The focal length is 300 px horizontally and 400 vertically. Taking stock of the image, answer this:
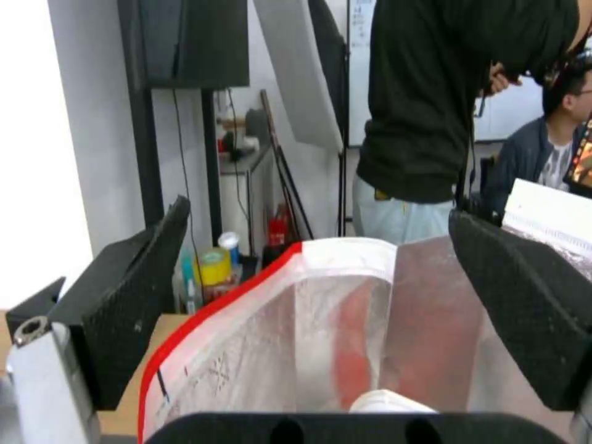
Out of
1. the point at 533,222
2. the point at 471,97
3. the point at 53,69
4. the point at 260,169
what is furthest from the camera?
the point at 260,169

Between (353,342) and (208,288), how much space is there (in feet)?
2.218

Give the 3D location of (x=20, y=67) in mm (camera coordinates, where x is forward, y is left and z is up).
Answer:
(614, 569, 239)

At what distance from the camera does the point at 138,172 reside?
0.780 metres

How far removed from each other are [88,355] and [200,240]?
123.7cm

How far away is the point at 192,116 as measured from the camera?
1.167 m

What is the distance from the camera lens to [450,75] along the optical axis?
2.543ft

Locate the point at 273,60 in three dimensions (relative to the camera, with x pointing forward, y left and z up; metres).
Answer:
(1.660, 0.126, 0.672)

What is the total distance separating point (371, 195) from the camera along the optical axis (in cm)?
92.9

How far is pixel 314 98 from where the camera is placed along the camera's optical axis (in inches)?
58.11

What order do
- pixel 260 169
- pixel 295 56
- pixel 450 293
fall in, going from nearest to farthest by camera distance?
pixel 450 293 → pixel 295 56 → pixel 260 169

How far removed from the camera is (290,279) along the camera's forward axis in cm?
27.9

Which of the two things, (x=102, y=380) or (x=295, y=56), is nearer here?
(x=102, y=380)

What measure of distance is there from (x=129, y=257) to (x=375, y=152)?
0.899 m

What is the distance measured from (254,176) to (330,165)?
1014 mm

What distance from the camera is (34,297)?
0.606 m

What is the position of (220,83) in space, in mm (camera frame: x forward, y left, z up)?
(1057, 267, 366)

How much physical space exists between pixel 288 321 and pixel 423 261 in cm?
13.9

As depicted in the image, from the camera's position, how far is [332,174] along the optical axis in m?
2.719

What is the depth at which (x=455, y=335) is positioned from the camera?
0.308 m

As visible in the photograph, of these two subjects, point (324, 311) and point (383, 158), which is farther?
point (383, 158)

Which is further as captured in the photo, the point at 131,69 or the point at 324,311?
the point at 131,69

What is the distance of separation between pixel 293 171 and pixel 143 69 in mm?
2117
